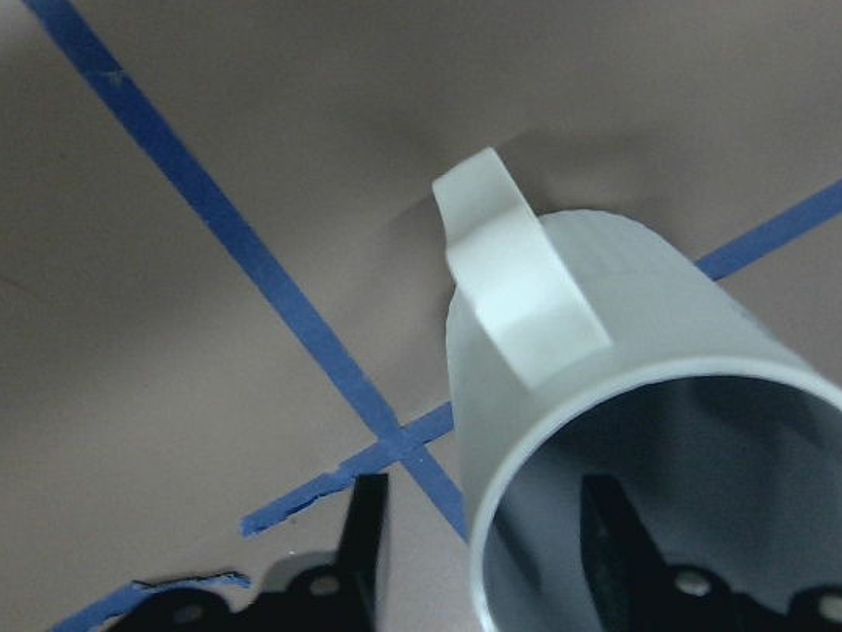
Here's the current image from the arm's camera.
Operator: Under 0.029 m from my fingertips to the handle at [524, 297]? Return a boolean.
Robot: False
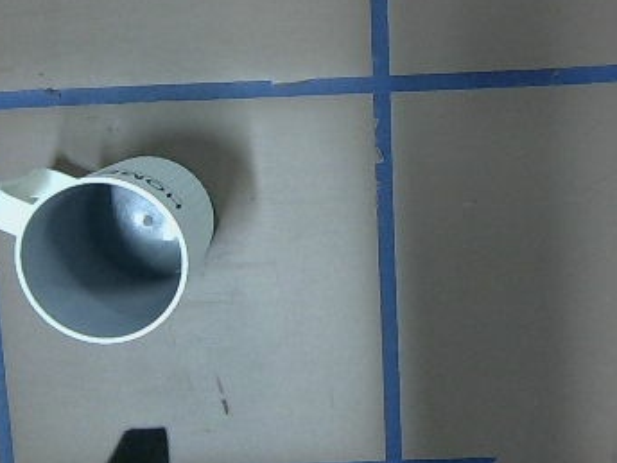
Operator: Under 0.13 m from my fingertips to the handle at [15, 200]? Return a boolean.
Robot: False
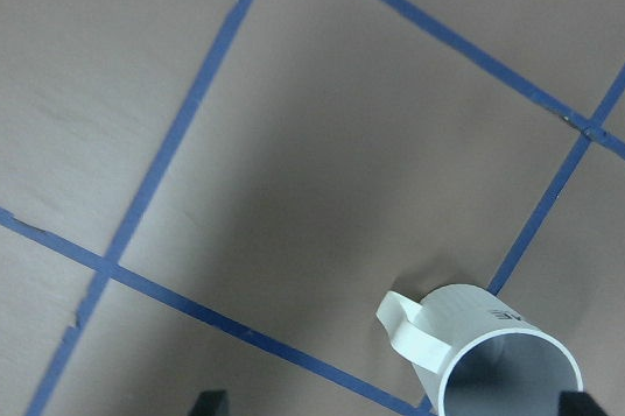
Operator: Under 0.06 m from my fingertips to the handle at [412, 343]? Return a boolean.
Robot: False
